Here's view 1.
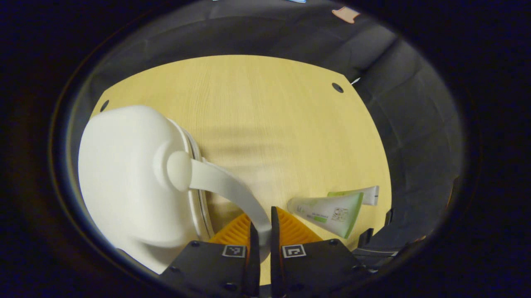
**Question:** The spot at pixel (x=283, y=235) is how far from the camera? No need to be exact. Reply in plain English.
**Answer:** Somewhere near 8 centimetres.

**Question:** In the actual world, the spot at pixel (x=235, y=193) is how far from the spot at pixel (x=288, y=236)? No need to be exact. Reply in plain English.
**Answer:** Best guess: 6 centimetres.

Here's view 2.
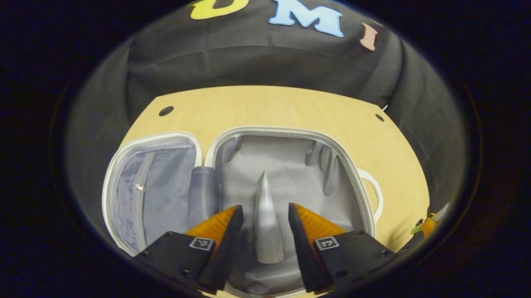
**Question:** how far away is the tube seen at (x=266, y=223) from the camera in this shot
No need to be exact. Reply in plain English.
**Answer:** It's about 12 centimetres away.

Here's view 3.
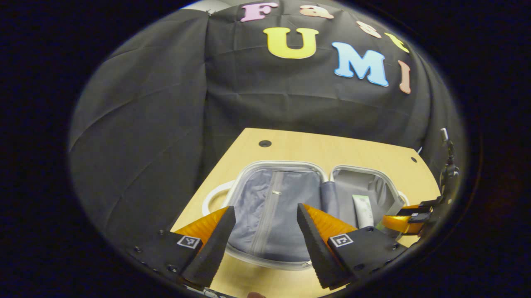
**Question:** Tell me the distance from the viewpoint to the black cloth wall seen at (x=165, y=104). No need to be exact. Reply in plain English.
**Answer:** Somewhere near 55 centimetres.

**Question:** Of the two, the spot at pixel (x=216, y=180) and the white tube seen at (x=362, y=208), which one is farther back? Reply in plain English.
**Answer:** Probably the spot at pixel (x=216, y=180).

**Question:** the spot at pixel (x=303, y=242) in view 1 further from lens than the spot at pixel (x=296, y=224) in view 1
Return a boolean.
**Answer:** false

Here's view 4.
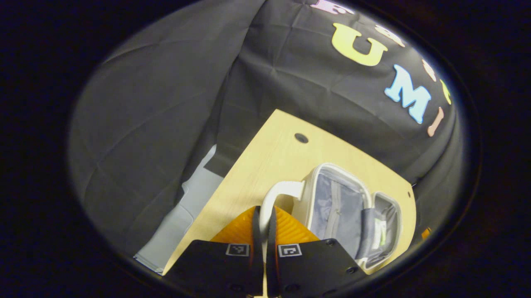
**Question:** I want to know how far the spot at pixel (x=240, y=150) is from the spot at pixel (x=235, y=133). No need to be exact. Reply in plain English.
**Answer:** Around 17 centimetres, point to point.

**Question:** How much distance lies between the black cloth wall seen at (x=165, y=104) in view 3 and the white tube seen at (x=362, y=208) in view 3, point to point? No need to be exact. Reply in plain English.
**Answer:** My estimate is 101 centimetres.

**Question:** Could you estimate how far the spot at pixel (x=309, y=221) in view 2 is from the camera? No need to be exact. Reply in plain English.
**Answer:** 9 centimetres from the camera.

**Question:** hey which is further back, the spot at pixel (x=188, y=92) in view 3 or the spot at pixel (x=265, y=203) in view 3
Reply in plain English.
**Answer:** The spot at pixel (x=188, y=92) in view 3 is more distant.

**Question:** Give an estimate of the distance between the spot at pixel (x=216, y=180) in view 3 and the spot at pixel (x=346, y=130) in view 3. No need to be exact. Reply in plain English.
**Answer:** I'd say 86 centimetres.

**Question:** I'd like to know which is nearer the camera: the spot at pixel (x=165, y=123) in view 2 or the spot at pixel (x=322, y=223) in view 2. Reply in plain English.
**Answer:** The nearer one is the spot at pixel (x=322, y=223) in view 2.

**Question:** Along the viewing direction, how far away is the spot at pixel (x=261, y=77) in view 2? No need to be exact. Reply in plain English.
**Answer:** The spot at pixel (x=261, y=77) in view 2 sits about 59 centimetres away.

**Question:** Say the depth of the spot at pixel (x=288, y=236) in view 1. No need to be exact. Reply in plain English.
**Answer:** 8 centimetres or so.

